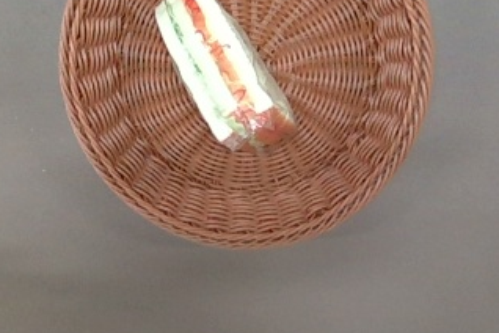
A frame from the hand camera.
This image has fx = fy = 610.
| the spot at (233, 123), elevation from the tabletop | 5 in |
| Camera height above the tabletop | 22 in |
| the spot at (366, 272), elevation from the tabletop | 0 in |
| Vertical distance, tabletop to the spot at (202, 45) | 3 in |
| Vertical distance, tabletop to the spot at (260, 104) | 5 in |
